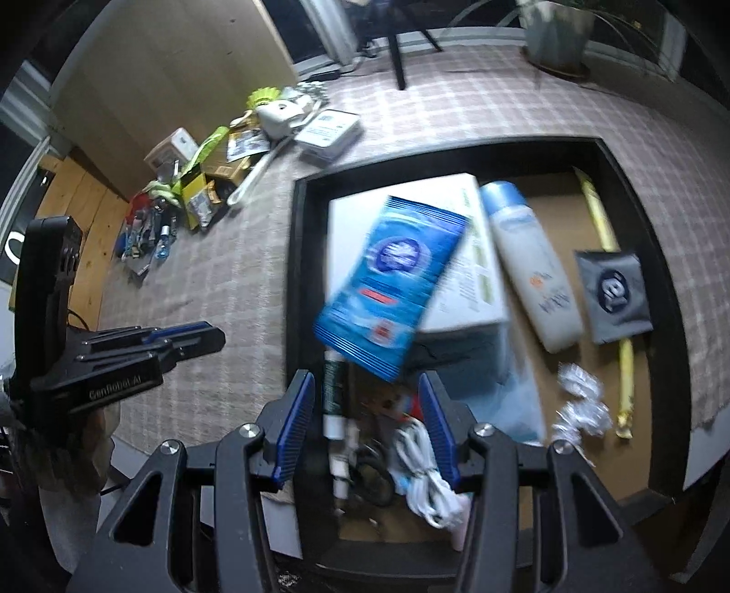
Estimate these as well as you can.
the surface at (373, 298) camera range	0.189m
the surface at (564, 248) camera range	0.205m
the surface at (333, 78) camera range	0.388m
